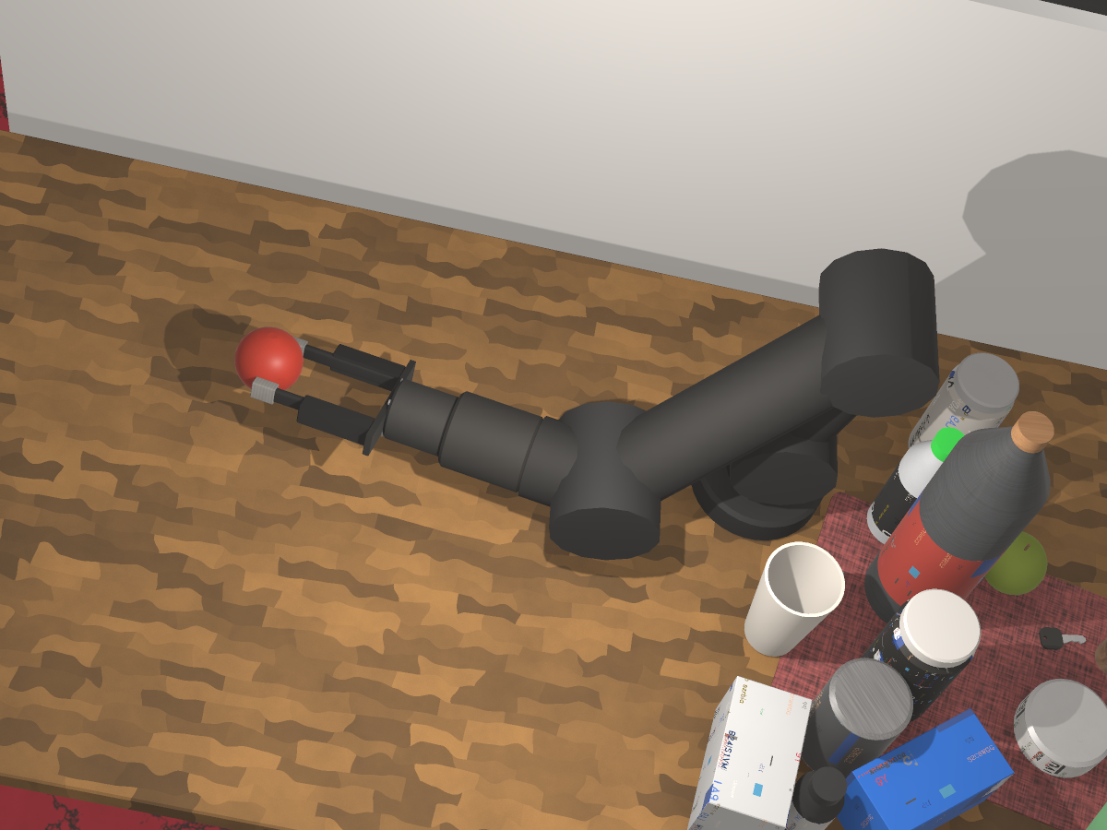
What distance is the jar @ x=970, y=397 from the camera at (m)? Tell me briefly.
Depth: 1.73m.
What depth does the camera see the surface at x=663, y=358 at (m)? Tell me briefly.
Around 1.86m.
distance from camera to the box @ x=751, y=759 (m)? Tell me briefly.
The depth is 1.57m.
